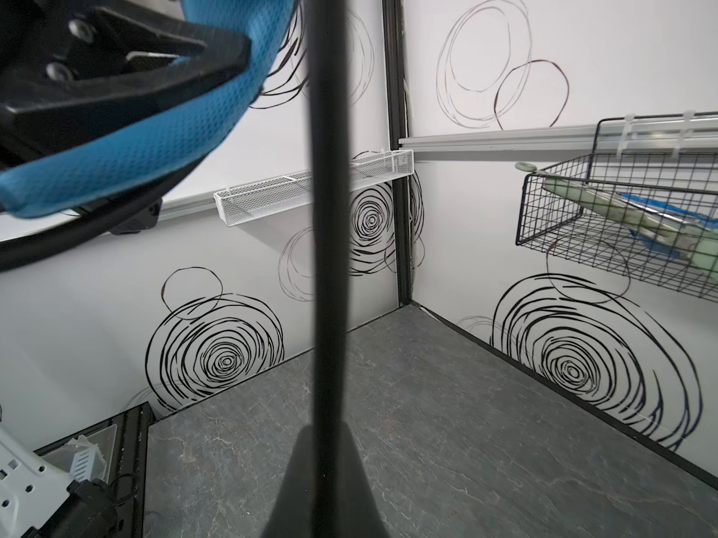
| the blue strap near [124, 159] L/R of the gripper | Left. |
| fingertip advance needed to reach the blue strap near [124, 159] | 2.9 cm. |
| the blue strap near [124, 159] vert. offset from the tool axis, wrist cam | Up by 7.5 cm. |
